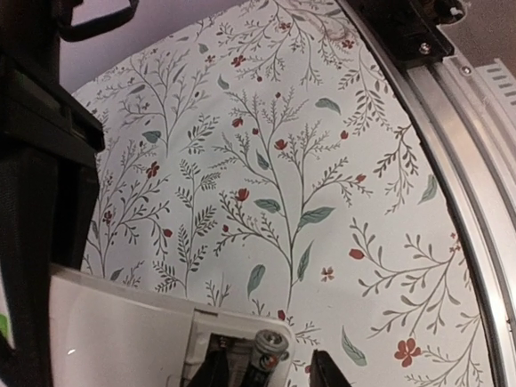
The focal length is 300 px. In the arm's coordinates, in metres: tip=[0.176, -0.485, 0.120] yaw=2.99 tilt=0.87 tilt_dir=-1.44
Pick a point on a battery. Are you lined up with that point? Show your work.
Battery: pixel (271, 344)
Going straight down, the gripper lands at: (268, 366)
Gap right in the image ≈ 0.006 m
Gap up in the image ≈ 0.009 m
Image right, in the arm's axes = (cos(yaw), sin(yaw)) = (cos(2.99), sin(2.99)) = (-0.989, 0.151)
Image up, in the arm's axes = (-sin(yaw), cos(yaw)) = (-0.151, -0.989)
Move = gap right * image right + gap up * image up = 0.006 * (-0.989, 0.151) + 0.009 * (-0.151, -0.989) = (-0.007, -0.008) m
Target = tip + move = (0.176, -0.485) + (-0.007, -0.008) = (0.169, -0.493) m
Length of the move = sqrt((-0.007)^2 + (-0.008)^2) = 0.011 m
Lined up (within 0.02 m)? 0.011 < 0.02, so yes
